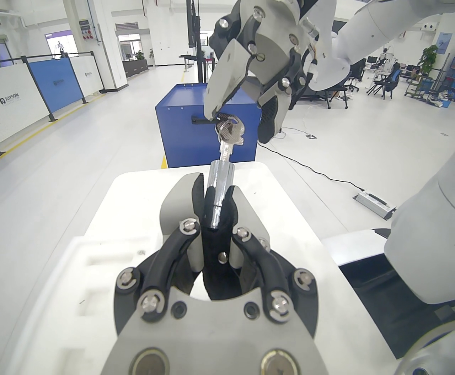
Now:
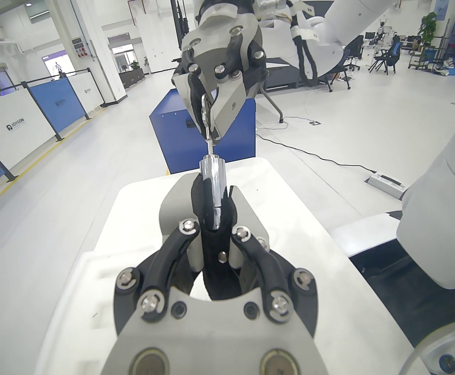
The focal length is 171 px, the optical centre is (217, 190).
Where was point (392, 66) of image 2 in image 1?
[389, 91]
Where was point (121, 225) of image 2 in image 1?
[114, 213]
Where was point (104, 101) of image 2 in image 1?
[104, 87]
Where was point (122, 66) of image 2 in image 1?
[126, 55]
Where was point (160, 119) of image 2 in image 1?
[165, 111]
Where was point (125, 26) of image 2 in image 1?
[134, 15]
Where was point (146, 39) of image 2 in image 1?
[154, 31]
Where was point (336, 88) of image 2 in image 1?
[334, 106]
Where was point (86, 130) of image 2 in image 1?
[82, 114]
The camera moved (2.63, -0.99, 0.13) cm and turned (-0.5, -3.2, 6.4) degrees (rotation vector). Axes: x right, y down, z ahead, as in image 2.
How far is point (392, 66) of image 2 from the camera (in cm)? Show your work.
Match in image 1: (389, 91)
Lens distortion: too large to triangulate
Depth by eye: about 409.1 cm
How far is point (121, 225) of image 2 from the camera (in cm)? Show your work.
Match in image 1: (114, 213)
Lens distortion: small
With the camera's turn undone = (114, 213) rotated by (0.5, 3.2, -6.4) degrees = (130, 221)
Disparity in x = 130 - 121 = 9 px, too small to triangulate
Depth by eye: about 51.2 cm
